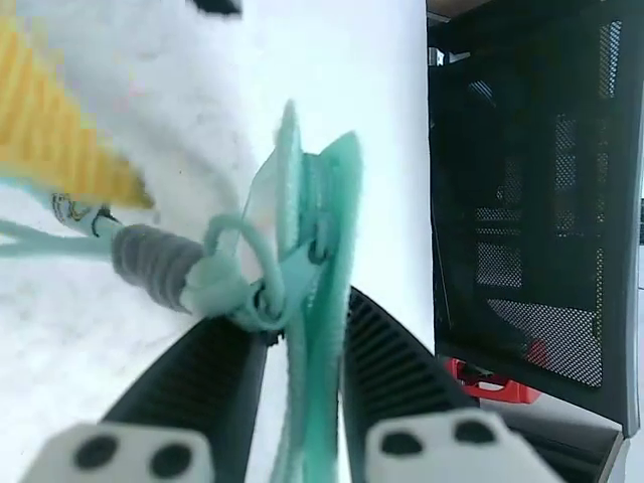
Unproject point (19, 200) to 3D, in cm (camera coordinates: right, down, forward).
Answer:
(-13.6, -1.8, 19.8)

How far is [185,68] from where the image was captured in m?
0.26

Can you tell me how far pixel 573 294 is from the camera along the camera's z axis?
1.623 ft

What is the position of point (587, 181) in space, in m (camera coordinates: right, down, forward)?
(0.268, -0.063, 0.477)

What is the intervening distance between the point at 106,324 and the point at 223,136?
127mm

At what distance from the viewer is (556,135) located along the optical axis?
0.51m

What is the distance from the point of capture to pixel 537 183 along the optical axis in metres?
0.53

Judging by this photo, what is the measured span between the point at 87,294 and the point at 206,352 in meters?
0.15

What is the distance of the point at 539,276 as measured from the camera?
527mm

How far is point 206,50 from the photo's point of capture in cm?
27.2

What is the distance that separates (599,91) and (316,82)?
0.31m

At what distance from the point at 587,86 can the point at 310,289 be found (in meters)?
0.49

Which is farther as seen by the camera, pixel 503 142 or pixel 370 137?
pixel 503 142

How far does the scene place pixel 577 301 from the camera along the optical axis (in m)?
0.49

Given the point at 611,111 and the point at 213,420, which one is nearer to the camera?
the point at 213,420

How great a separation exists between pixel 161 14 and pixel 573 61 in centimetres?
43.2

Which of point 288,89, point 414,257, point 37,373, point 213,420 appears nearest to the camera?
point 213,420

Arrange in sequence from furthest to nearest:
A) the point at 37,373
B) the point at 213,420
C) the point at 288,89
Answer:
the point at 288,89, the point at 37,373, the point at 213,420

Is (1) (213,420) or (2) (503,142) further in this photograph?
(2) (503,142)

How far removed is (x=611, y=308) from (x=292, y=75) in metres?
0.39

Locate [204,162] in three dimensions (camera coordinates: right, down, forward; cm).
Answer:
(-7.5, -4.7, 27.0)

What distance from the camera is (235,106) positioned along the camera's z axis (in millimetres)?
286

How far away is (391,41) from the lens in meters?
0.41
